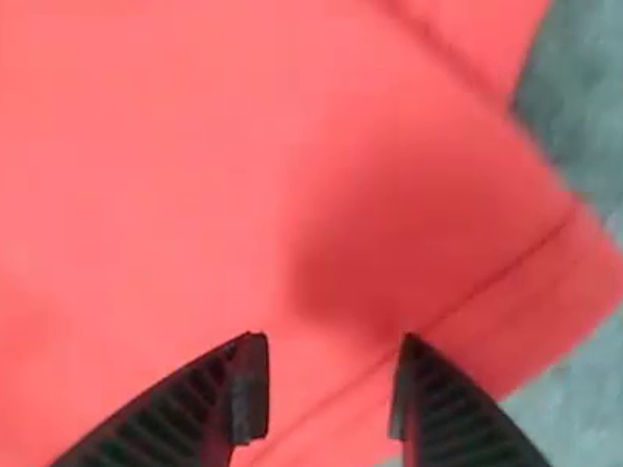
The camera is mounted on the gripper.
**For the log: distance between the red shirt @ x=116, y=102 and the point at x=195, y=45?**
2.2 cm

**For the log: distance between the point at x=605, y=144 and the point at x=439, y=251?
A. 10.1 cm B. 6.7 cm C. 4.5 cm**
C

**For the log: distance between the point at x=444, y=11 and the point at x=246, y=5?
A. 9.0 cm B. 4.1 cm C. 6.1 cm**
B

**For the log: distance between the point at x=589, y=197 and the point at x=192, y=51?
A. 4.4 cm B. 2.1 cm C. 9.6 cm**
C

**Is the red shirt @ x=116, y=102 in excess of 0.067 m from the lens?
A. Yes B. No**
A

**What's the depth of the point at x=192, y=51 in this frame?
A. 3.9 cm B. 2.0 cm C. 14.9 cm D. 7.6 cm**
C

